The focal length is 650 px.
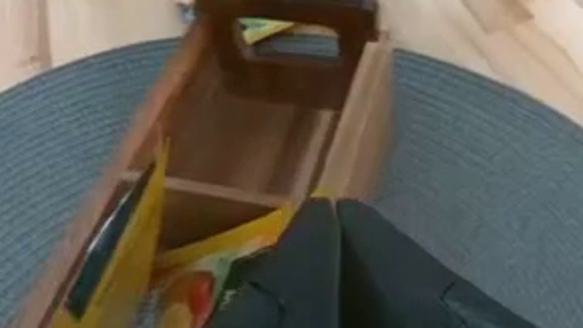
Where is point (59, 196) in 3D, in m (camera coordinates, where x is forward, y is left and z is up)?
(0.270, 0.097, -0.013)

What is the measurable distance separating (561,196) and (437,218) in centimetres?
4.6

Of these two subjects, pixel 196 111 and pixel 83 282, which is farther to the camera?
pixel 196 111

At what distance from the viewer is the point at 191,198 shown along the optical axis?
20.1cm

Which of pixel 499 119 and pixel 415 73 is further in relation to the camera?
pixel 415 73

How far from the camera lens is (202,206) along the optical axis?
20.1 centimetres

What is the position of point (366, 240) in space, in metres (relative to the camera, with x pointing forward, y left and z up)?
(0.088, -0.010, -0.010)

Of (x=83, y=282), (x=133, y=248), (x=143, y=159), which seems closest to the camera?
(x=83, y=282)

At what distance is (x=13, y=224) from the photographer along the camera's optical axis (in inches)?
10.37

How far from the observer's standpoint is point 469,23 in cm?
31.2

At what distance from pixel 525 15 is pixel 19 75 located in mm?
253

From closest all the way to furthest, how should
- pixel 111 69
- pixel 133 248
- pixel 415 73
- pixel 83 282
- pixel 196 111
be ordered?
pixel 83 282 < pixel 133 248 < pixel 196 111 < pixel 415 73 < pixel 111 69

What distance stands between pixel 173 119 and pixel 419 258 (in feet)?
0.550

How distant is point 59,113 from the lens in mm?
301

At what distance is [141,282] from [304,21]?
0.109 metres

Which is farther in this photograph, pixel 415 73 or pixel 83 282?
pixel 415 73

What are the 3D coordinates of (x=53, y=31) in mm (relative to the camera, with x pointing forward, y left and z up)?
(346, 130, 72)

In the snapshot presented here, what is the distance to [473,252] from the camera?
232mm

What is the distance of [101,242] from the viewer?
0.521 ft

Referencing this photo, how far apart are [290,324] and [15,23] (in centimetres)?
34.3

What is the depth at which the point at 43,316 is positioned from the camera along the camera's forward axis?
0.180 m

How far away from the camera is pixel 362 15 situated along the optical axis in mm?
227

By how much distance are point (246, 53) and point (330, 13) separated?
45 mm
